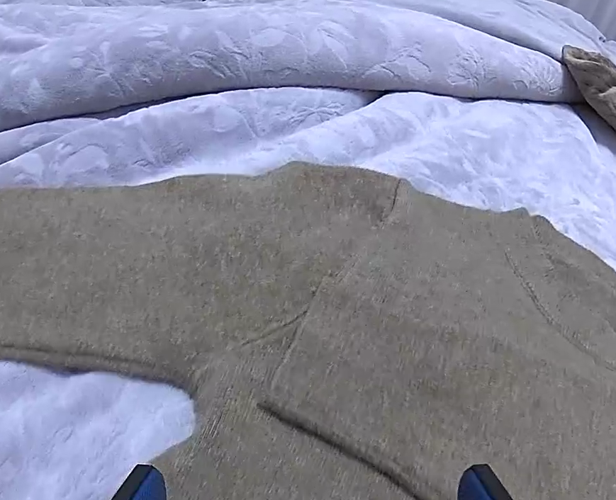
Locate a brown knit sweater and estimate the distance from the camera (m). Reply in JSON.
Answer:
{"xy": [463, 333], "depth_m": 0.224}

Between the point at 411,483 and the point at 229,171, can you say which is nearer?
the point at 411,483

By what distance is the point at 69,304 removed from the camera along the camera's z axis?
0.204 meters

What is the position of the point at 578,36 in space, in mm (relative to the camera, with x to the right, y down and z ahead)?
(679, -610, 880)

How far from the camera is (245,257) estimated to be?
23.4cm

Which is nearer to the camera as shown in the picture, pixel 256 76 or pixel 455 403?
pixel 455 403

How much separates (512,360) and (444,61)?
339mm

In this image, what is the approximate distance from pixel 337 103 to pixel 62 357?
1.042ft

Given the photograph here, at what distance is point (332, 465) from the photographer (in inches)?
6.71

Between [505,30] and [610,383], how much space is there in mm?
500

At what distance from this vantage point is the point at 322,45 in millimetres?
375

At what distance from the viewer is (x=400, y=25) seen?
1.356ft

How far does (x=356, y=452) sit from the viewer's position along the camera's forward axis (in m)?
0.173

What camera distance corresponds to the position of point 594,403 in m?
0.204

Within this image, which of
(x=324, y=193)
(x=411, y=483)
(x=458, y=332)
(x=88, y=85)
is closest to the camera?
(x=411, y=483)

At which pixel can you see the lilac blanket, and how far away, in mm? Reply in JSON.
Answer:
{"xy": [108, 84], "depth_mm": 319}

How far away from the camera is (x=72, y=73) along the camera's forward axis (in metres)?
0.307

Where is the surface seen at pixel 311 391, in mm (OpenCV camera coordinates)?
(2, 64, 189)

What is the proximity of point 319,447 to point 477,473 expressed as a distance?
9.4cm
